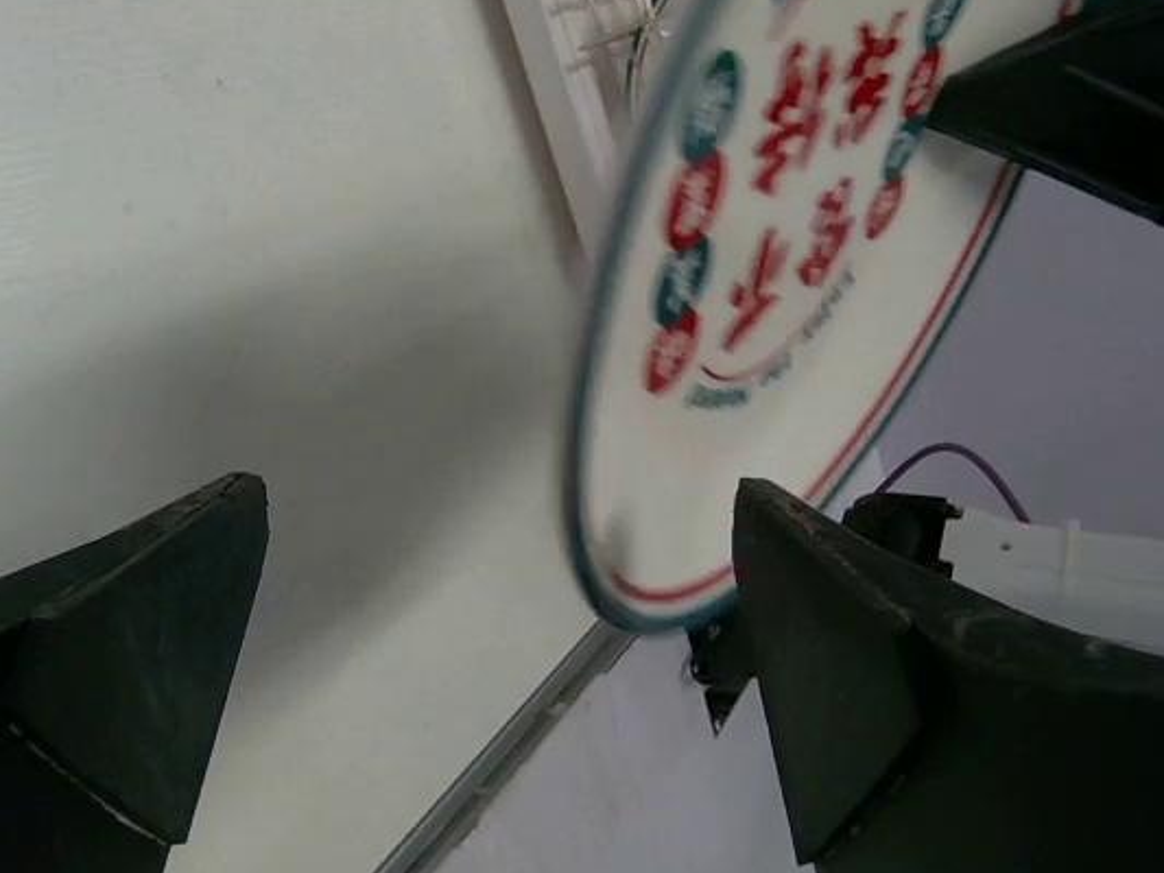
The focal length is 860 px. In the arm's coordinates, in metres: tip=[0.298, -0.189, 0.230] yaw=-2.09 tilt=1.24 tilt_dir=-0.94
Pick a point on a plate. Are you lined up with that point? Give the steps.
Plate: at (800, 236)
Going straight down, the gripper lands at: (30, 514)
Offset right in the image ~ 0.070 m
Offset up in the image ~ 0.059 m
Image right, in the arm's axes = (cos(yaw), sin(yaw)) = (cos(-2.09), sin(-2.09)) = (-0.496, -0.868)
Image up, in the arm's axes = (-sin(yaw), cos(yaw)) = (0.868, -0.496)
Move = offset right * image right + offset up * image up = 0.070 * (-0.496, -0.868) + 0.059 * (0.868, -0.496) = (0.016, -0.090) m
New position = tip + move = (0.298, -0.189) + (0.016, -0.090) = (0.314, -0.279) m
Length of the move = sqrt(0.016**2 + (-0.090)**2) = 0.091 m
Lined up (within 0.02 m)? 0.091 >= 0.02, so no
